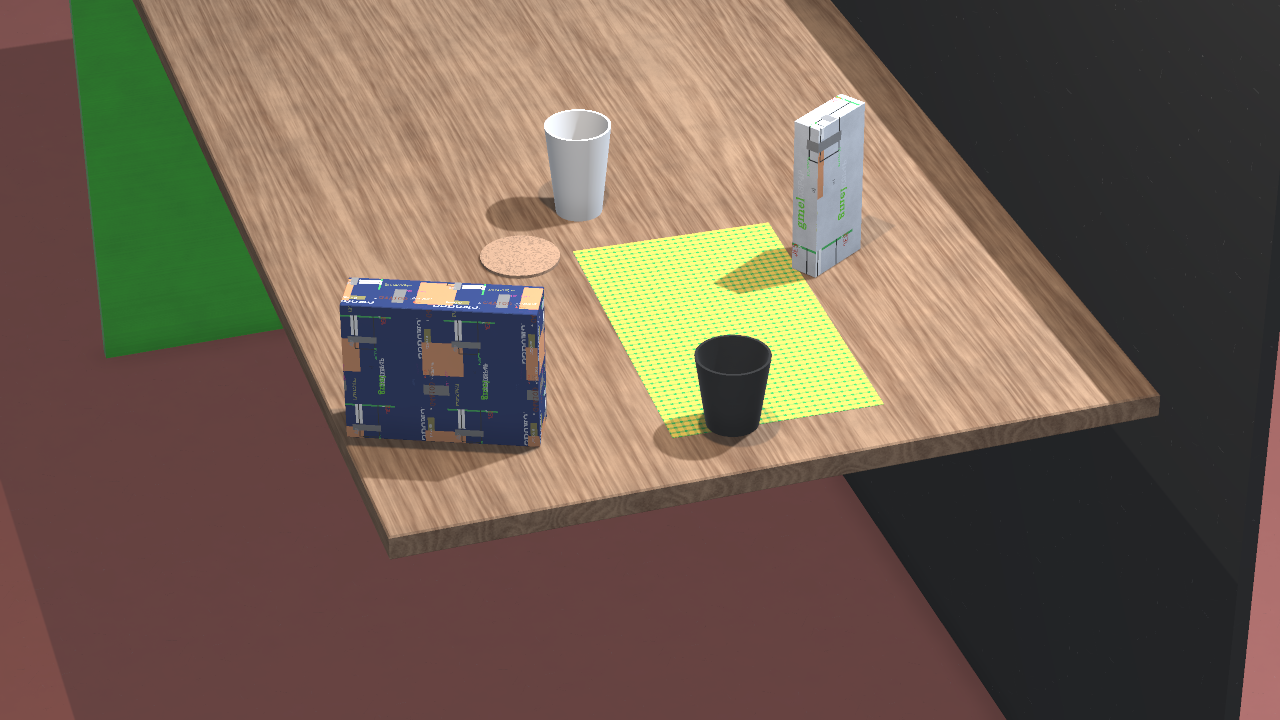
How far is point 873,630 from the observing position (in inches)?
200.17

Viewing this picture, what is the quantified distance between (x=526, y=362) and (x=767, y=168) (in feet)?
2.233

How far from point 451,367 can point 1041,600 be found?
119.8 cm

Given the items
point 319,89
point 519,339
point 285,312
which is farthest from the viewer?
point 319,89

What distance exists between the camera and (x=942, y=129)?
15.617 ft

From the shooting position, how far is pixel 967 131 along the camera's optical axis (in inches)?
183.96

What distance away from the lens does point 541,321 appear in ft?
12.463

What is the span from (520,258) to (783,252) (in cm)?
30.7

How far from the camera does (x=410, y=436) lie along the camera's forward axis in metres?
3.852

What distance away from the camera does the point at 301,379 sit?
18.567 ft

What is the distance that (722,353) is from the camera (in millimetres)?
3874

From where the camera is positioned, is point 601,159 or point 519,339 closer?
point 519,339

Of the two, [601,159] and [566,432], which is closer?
[566,432]

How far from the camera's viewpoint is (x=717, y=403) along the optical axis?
3.831m

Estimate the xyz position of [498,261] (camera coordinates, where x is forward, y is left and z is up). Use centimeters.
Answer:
(416.9, 16.4, 11.4)

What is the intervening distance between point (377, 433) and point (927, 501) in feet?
4.598

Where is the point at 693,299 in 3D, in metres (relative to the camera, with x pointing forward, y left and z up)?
(4.101, -0.061, 0.069)
